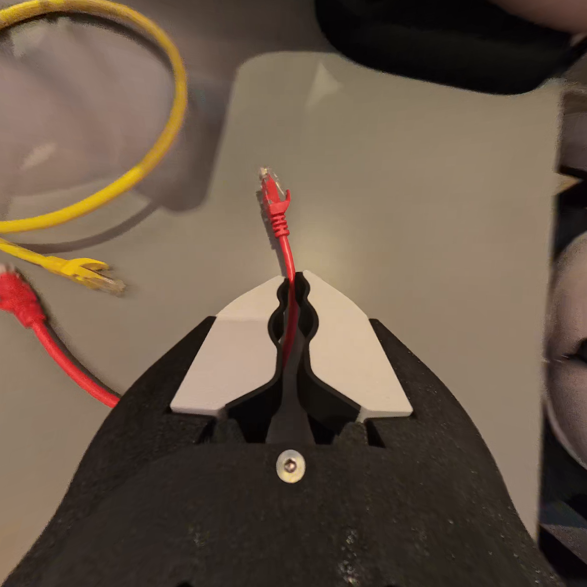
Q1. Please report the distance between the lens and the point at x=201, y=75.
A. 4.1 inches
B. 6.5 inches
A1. B. 6.5 inches

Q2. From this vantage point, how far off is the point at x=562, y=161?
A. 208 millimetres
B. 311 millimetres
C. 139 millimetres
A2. B. 311 millimetres

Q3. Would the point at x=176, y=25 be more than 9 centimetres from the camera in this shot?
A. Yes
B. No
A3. A. Yes

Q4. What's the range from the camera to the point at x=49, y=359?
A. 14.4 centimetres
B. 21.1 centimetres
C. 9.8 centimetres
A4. A. 14.4 centimetres

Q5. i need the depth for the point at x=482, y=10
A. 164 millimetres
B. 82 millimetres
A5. A. 164 millimetres

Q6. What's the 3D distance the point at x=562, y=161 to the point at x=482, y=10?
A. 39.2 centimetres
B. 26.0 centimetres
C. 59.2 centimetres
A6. B. 26.0 centimetres

